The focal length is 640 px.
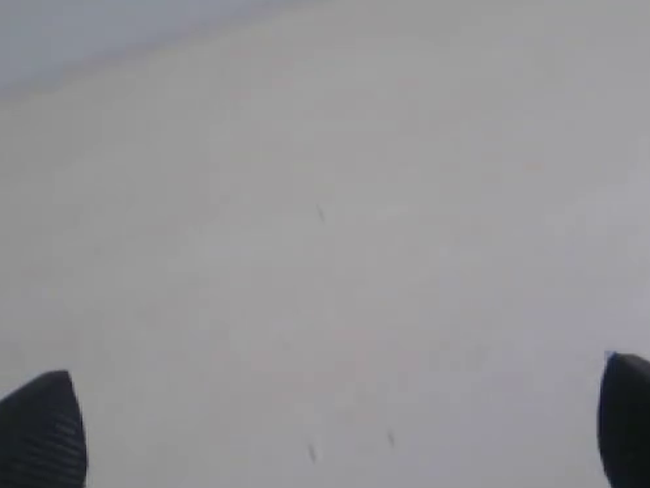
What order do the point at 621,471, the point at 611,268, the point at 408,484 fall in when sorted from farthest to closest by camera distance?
1. the point at 611,268
2. the point at 408,484
3. the point at 621,471

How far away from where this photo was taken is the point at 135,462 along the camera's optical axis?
291mm

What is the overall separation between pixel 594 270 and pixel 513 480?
0.360 ft

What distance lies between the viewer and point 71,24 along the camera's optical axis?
1.078ft

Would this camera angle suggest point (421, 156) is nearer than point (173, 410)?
No

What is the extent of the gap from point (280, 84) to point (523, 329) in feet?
0.60

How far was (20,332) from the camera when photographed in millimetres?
311

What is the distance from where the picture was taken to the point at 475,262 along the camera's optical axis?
0.32m

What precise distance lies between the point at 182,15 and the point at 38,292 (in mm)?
162

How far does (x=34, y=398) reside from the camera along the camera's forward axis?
4.09 inches

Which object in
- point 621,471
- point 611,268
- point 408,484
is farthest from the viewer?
point 611,268

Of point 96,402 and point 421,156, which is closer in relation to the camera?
point 96,402

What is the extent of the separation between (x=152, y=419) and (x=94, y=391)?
0.03 m

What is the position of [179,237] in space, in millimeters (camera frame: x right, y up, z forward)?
(-73, 3, 326)

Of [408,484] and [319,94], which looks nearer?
[408,484]

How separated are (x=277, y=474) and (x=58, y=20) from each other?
24.3cm

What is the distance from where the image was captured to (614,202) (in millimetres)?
332

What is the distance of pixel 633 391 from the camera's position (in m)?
0.11

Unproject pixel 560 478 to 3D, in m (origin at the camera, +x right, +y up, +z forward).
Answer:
(0.104, -0.104, 0.288)

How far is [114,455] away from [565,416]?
0.673 ft

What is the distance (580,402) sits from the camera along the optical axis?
29.9 cm

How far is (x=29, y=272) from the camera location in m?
0.32

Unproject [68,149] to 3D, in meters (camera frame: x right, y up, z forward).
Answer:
(-0.135, 0.050, 0.342)
